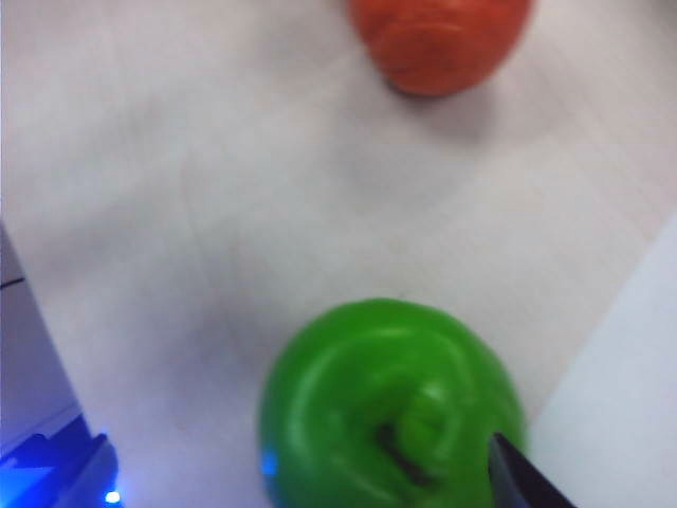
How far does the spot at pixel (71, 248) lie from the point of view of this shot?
The spot at pixel (71, 248) sits about 21.8 cm away.
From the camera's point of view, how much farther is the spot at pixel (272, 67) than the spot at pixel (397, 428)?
The spot at pixel (272, 67) is farther by 11.5 cm.
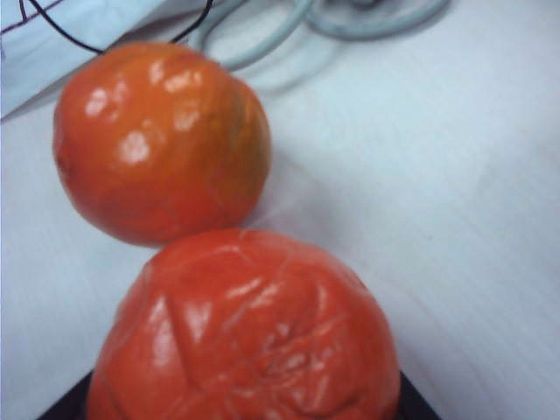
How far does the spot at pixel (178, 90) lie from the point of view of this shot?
The spot at pixel (178, 90) sits about 12.0 cm away.
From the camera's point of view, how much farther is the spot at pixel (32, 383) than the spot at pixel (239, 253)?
The spot at pixel (32, 383) is farther by 7.0 cm.
